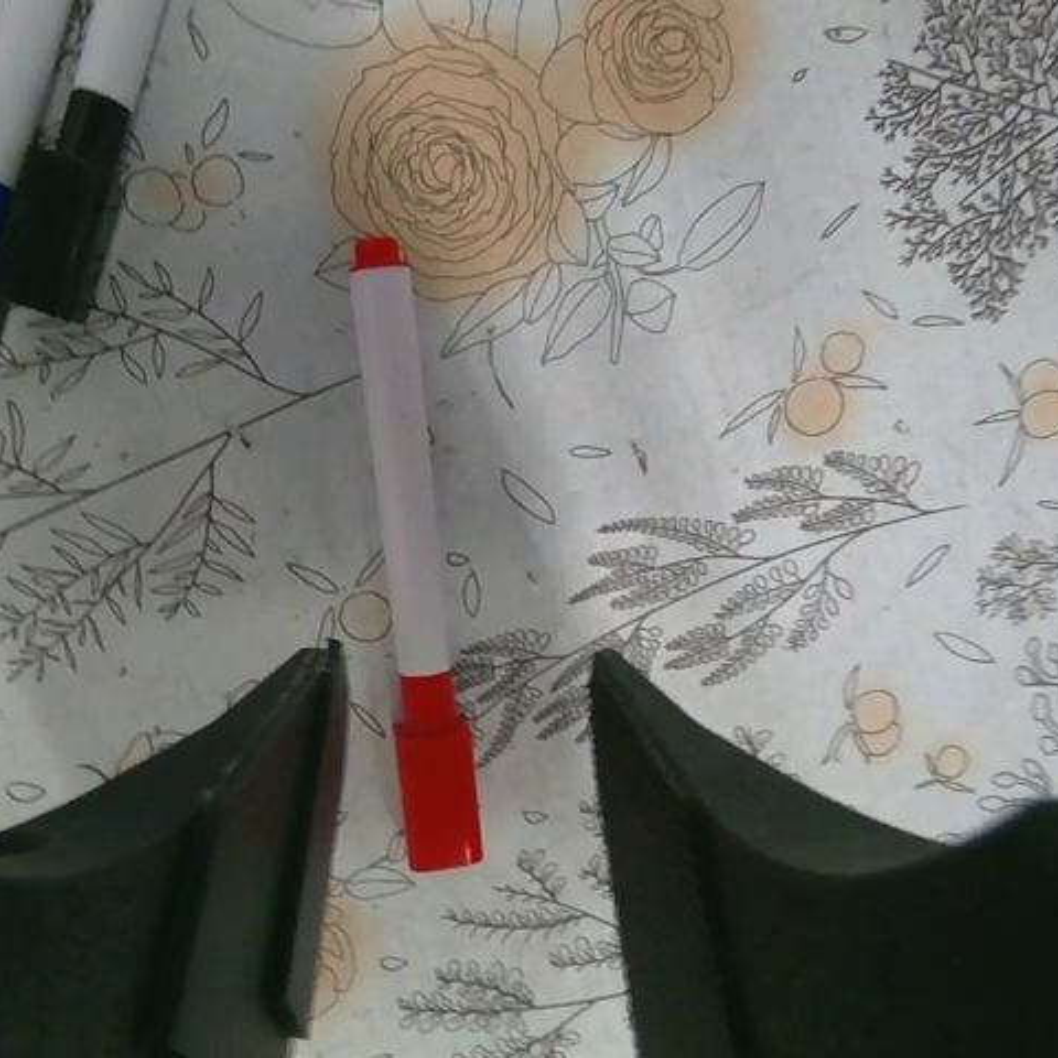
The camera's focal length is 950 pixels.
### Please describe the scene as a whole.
A white marker with a red cap lies on a pale surface printed with orange flowers, berries and dark line drawings of leaves and branches. Other white markers are partly visible at the upper left, one of them with a black cap. Two dark gripper jaws extend into view from the bottom of the picture.

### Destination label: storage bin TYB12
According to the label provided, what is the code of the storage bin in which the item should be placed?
TYB12

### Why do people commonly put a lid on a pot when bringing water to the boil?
A lid traps heat and steam, so the water boils sooner and less energy is used.

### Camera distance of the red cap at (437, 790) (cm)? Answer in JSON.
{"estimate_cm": 16.0}

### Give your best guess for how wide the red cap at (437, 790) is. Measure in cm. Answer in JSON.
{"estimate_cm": 1.3}

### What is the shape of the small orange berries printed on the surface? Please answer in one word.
Round

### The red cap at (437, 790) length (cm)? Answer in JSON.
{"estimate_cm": 3.3}

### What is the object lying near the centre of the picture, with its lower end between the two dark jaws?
A white marker with a red cap

